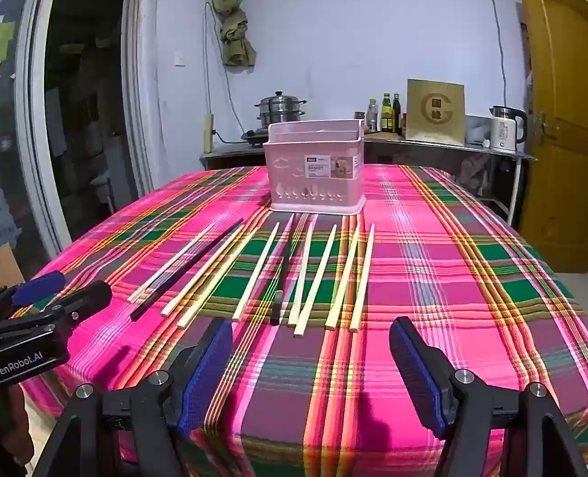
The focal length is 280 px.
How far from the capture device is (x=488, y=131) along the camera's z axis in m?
1.178

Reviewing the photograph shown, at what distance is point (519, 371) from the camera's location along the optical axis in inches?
4.97

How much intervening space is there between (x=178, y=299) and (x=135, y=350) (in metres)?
0.070

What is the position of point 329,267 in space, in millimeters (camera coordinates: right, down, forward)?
(36, 29, 277)

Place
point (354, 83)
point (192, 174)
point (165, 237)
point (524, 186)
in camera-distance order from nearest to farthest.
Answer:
1. point (165, 237)
2. point (192, 174)
3. point (524, 186)
4. point (354, 83)

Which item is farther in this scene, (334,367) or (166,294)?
(166,294)

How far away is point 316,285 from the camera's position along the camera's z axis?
24.7 centimetres

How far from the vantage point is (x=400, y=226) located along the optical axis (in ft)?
1.150

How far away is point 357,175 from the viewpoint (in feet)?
1.262

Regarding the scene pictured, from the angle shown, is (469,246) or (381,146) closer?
(469,246)

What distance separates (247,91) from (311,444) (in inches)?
78.88

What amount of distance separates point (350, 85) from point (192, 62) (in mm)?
965

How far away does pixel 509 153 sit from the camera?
983 mm

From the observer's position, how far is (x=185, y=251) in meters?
0.338

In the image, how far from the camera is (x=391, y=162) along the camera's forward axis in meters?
1.551

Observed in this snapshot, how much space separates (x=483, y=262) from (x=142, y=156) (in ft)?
4.822

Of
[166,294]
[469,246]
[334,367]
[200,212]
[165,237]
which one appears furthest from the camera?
[200,212]

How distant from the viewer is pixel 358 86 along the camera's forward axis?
4.978ft

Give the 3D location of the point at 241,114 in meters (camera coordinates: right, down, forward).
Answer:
(-0.381, -0.887, 1.811)

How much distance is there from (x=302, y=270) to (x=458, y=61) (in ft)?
5.892

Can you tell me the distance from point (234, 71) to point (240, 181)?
149.7cm

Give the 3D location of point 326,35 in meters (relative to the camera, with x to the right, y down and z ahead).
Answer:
(0.186, -1.318, 1.417)

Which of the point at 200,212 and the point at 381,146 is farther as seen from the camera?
the point at 381,146
